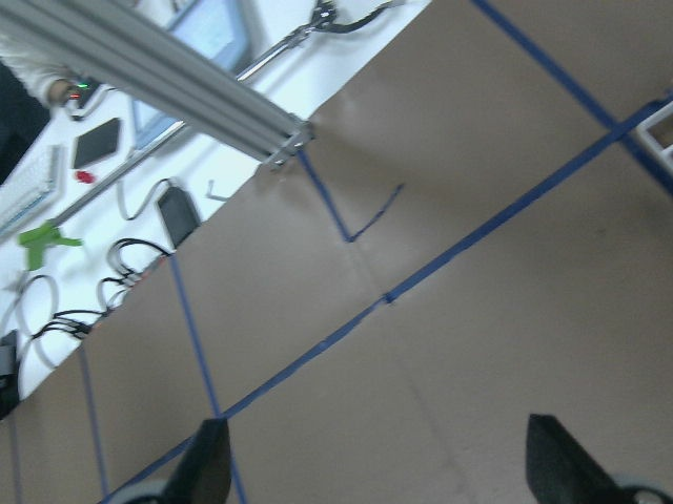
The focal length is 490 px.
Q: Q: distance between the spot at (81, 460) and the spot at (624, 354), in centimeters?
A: About 69.4 cm.
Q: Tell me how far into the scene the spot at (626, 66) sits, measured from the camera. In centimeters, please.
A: About 37.8 cm.
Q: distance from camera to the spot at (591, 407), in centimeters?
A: About 34.4 cm.
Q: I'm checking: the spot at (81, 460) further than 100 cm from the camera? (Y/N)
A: N.
